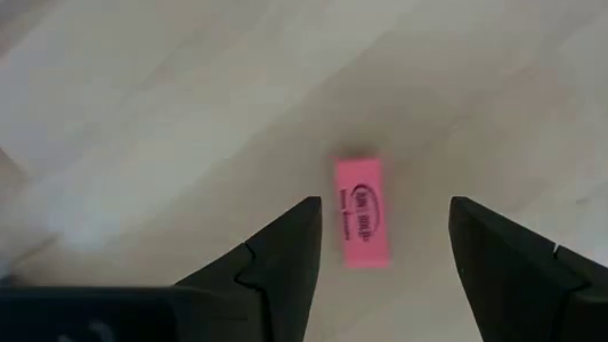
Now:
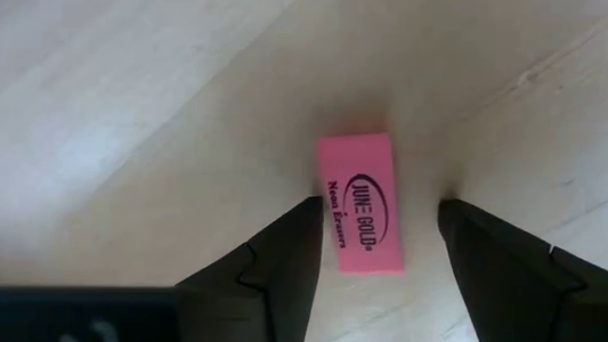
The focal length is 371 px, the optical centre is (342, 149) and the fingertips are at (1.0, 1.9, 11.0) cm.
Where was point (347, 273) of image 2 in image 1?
[349, 262]
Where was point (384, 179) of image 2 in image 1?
[377, 187]
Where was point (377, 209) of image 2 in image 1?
[371, 209]
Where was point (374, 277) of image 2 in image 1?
[369, 268]
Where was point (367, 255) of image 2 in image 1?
[364, 246]
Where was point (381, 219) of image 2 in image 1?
[374, 216]
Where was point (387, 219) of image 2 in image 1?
[378, 216]
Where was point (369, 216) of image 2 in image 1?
[366, 214]
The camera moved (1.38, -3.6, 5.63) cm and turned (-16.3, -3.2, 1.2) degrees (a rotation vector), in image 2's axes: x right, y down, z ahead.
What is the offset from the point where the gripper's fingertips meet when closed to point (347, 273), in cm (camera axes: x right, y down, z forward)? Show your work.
Match in image 1: (349, 262)
Lens distortion: small
Without the rotation = (349, 262) rotated by (16.3, 3.2, -1.2) degrees = (370, 153)
Shift in y = 153 - 273 = -120 px
Pixels from centre = 153 - 149 = 4 px
Depth = (focal length × move down - pixels from centre × move ahead) / shift = (371 × (-3.6) - 4 × 5.63) / (-120) = (-1335.6 - 22.52) / (-120) = -1358.12 / (-120) = 11.3 cm
Right of the camera = (x - centre x) × depth / focal length = (347 - 342) × 11.3 / 371 = 0.2 cm
Down from the camera = (y - centre y) × depth / focal length = (273 - 149) × 11.3 / 371 = 3.8 cm
Offset = (right, down, depth) - fingertips = (0.2, 3.8, 11.3) - (1.0, 1.9, 11.0) = (-0.8, 1.9, 0.3) cm
Between the fingers? no
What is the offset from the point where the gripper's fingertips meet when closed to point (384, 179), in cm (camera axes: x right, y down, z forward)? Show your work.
Match in image 1: (377, 187)
Lens distortion: small
Without the rotation = (377, 187) rotated by (16.3, 3.2, -1.2) degrees = (398, 79)
Shift in y = 79 - 179 = -100 px
Pixels from centre = 79 - 149 = -70 px
Depth = (focal length × move down - pixels from centre × move ahead) / shift = (371 × (-3.6) - (-70) × 5.63) / (-100) = (-1335.6 - (-394.1)) / (-100) = -941.5 / (-100) = 9.4 cm
Right of the camera = (x - centre x) × depth / focal length = (384 - 342) × 9.4 / 371 = 1.1 cm
Down from the camera = (y - centre y) × depth / focal length = (179 - 149) × 9.4 / 371 = 0.8 cm
Offset = (right, down, depth) - fingertips = (1.1, 0.8, 9.4) - (1.0, 1.9, 11.0) = (0.1, -1.1, -1.6) cm
Between the fingers? maybe
